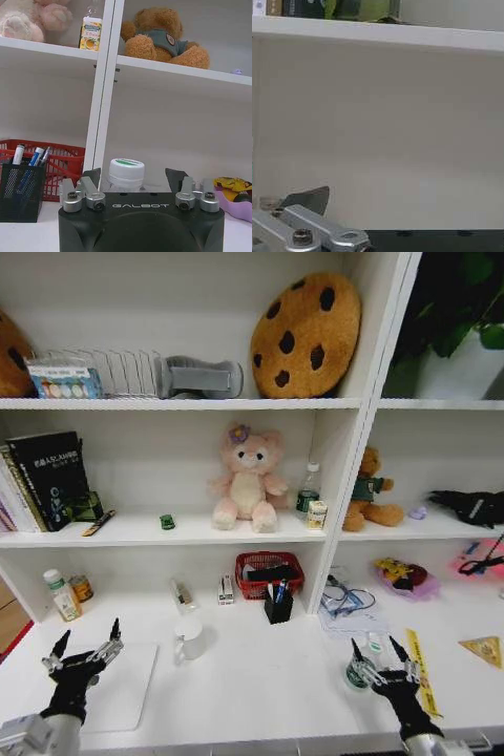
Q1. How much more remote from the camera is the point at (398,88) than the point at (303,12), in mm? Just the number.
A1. 166

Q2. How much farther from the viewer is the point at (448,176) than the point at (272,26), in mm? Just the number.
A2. 216

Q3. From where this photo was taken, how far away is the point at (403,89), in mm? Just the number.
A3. 644

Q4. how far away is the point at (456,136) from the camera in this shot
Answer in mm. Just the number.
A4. 633

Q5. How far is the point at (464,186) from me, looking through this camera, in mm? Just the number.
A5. 641

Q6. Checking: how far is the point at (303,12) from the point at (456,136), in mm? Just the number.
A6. 300

